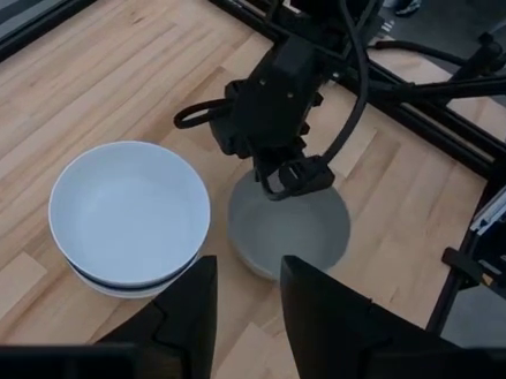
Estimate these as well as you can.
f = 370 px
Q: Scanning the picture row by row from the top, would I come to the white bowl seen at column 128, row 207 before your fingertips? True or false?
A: True.
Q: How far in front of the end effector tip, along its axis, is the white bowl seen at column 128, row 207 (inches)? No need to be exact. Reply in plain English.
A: Estimated 11 inches.
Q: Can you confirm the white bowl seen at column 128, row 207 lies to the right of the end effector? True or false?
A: false
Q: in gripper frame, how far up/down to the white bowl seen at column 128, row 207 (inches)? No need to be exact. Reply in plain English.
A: Move the gripper 3 inches down.
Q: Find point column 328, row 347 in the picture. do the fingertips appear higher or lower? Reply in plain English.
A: In the picture, the fingertips appear higher than point column 328, row 347.
